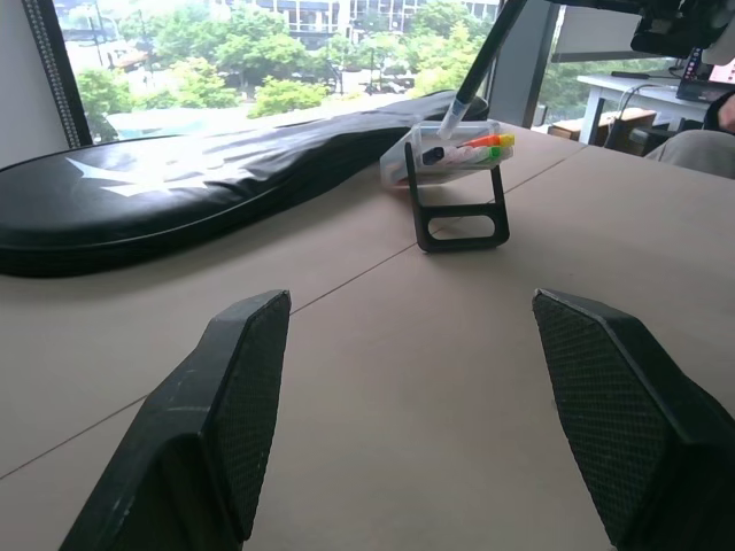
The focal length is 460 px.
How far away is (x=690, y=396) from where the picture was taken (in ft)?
0.202

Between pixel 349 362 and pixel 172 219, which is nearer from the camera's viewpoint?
pixel 349 362

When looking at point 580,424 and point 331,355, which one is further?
point 331,355

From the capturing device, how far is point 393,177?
40.2 cm

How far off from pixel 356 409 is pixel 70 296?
194mm

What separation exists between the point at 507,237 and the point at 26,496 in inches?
12.57

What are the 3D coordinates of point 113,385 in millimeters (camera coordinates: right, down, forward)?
(-126, 53, 221)

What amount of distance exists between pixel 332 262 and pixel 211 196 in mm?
96

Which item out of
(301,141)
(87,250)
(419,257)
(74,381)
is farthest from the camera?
(301,141)

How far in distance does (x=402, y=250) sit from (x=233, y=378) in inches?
11.57

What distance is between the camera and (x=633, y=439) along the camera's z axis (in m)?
0.065

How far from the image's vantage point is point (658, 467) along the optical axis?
6.0 cm

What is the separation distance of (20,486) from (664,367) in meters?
0.223

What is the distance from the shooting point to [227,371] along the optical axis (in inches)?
2.60

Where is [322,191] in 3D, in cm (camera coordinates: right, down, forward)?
(-4.4, -8.3, 43.3)

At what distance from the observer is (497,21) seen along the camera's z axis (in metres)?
0.272

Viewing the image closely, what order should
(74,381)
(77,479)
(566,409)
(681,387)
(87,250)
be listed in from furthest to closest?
(87,250)
(74,381)
(77,479)
(566,409)
(681,387)

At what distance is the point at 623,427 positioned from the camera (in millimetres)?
68

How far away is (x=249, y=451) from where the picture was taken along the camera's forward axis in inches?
2.79

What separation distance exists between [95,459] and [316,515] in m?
0.097

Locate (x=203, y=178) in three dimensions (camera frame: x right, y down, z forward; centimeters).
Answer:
(-12.2, -7.4, 33.5)

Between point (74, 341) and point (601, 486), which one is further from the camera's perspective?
point (74, 341)

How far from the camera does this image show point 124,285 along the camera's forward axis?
0.290m
